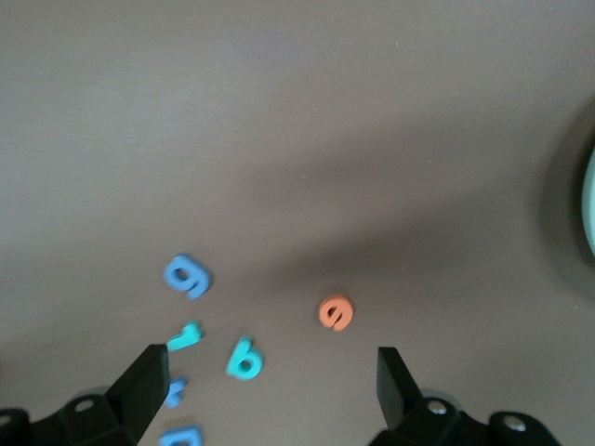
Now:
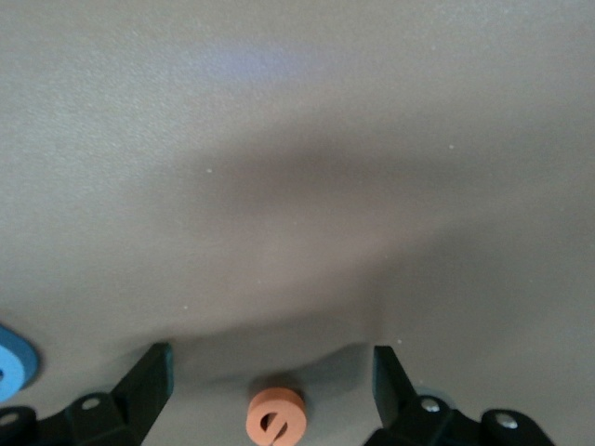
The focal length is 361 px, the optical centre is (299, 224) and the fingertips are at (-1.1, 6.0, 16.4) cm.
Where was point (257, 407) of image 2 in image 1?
[326, 303]
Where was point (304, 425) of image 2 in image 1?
[351, 314]
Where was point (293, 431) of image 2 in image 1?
[345, 318]
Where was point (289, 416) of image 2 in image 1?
[343, 309]
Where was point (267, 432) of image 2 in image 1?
[331, 318]
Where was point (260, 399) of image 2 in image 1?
[327, 300]
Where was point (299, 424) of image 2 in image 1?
[349, 314]
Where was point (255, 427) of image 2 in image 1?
[324, 315]
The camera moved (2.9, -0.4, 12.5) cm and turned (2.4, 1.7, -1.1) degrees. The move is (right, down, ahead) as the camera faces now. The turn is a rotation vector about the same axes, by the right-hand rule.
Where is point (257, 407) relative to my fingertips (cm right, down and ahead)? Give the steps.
Match in image 1: (326, 303)
Lens distortion: small
Without the rotation = (326, 303) rotated by (-2.4, -1.7, 1.1) degrees = (314, 319)
Disparity in y = 319 - 407 = -88 px
Pixels from centre = 319 - 224 = 95 px
Depth = (focal length * move down - pixels from centre * move ahead) / disparity = (361 * (-0.4) - 95 * 12.5) / (-88) = (-144.4 - 1187.5) / (-88) = -1331.9 / (-88) = 15.1 cm
Right of the camera = (x - centre x) * depth / focal length = (257 - 299) * 15.1 / 361 = -1.8 cm
Down from the camera = (y - centre y) * depth / focal length = (407 - 224) * 15.1 / 361 = 7.7 cm
From the fingertips = (right, down, depth) - fingertips = (-1.8, 7.7, 15.1) - (-1.1, 6.0, 16.4) = (-0.7, 1.7, -1.3) cm
Between the fingers? maybe
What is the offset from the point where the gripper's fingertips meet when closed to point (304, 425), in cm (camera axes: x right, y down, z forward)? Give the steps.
Match in image 1: (351, 314)
Lens distortion: small
Without the rotation = (351, 314) rotated by (-2.4, -1.7, 1.1) degrees = (339, 331)
Disparity in y = 331 - 425 = -94 px
Pixels from centre = 331 - 224 = 107 px
Depth = (focal length * move down - pixels from centre * move ahead) / disparity = (361 * (-0.4) - 107 * 12.5) / (-94) = (-144.4 - 1337.5) / (-94) = -1481.9 / (-94) = 15.8 cm
Right of the camera = (x - centre x) * depth / focal length = (304 - 299) * 15.8 / 361 = 0.2 cm
Down from the camera = (y - centre y) * depth / focal length = (425 - 224) * 15.8 / 361 = 8.8 cm
From the fingertips = (right, down, depth) - fingertips = (0.2, 8.8, 15.8) - (-1.1, 6.0, 16.4) = (1.3, 2.8, -0.6) cm
Between the fingers? no
